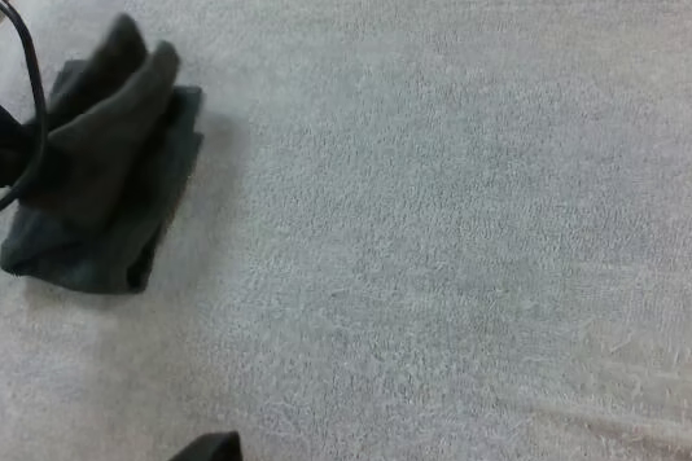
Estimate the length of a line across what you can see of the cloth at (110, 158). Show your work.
Real span ~ 9.0 cm
Endpoints: (49, 138), (183, 182)
Span in pixels = sqrt((183 - 49)**2 + (182 - 138)**2) = 141 px
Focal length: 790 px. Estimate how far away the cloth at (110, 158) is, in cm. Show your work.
Distance from the camera = focal length * real span / span in pixels = 790 * 9.0 / 141 = 50.4 cm
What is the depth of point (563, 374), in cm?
41.6
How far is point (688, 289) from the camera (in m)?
0.405
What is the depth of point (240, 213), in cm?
53.0
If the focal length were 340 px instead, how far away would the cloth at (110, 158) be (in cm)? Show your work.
Distance from the camera = focal length * real span / span in pixels = 340 * 9.0 / 141 = 21.7 cm
